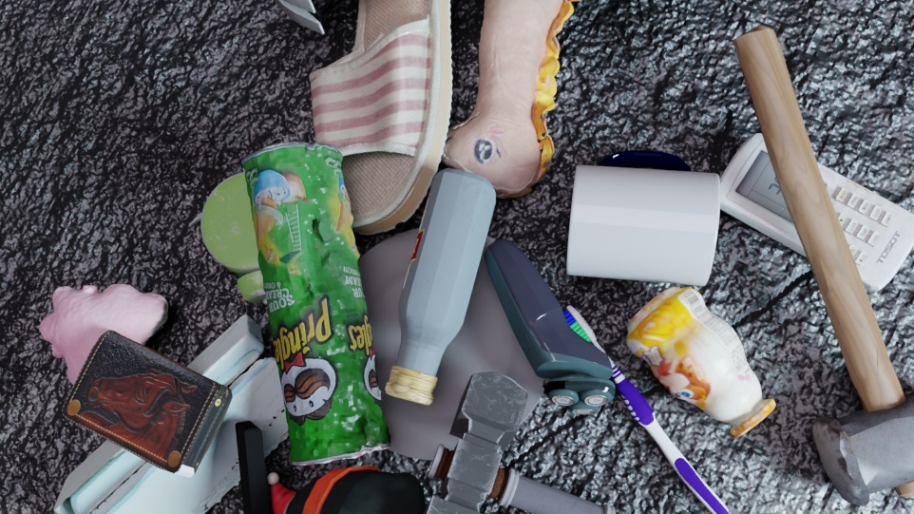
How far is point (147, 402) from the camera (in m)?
0.61
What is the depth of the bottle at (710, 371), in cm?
60.5
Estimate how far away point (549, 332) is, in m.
0.60
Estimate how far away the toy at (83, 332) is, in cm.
68.7
